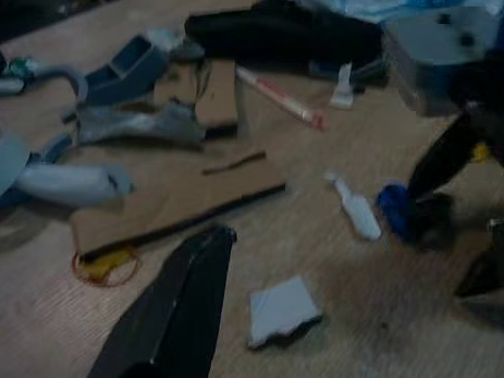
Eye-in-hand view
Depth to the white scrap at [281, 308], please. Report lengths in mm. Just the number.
248

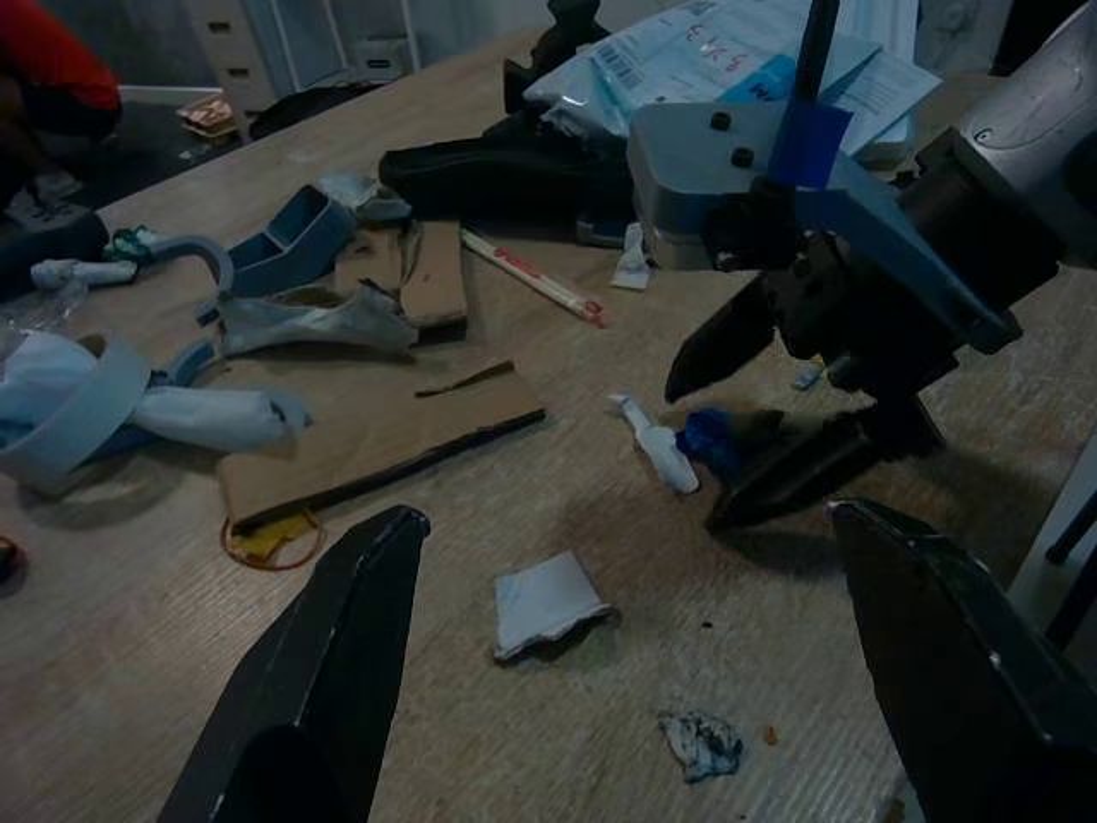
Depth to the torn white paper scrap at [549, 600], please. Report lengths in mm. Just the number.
251

